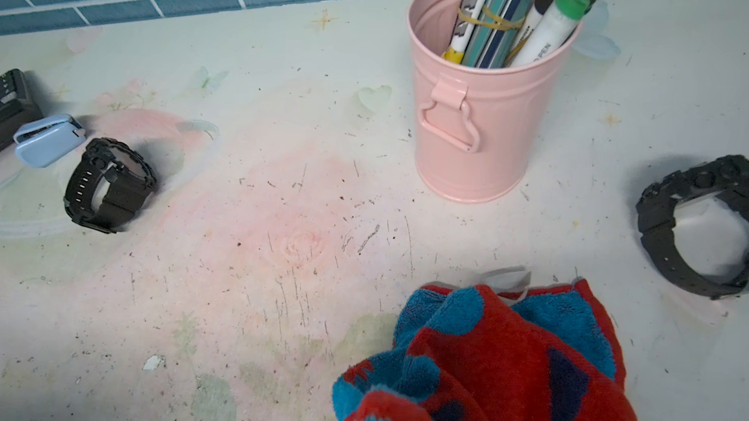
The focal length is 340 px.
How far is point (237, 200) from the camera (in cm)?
31.8
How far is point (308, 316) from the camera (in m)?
0.262
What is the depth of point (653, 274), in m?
0.240
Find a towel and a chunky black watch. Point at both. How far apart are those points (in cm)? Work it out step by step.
Towel: pixel (492, 390), depth ~ 18.1 cm
Chunky black watch: pixel (110, 162), depth ~ 29.4 cm
Gap across the image ~ 32.2 cm
Depth gap = 29.4 - 18.1 = 11.3 cm
Total distance = sqrt(gap across the image**2 + depth gap**2) = sqrt(32.2**2 + 11.3**2) = 34.1 cm
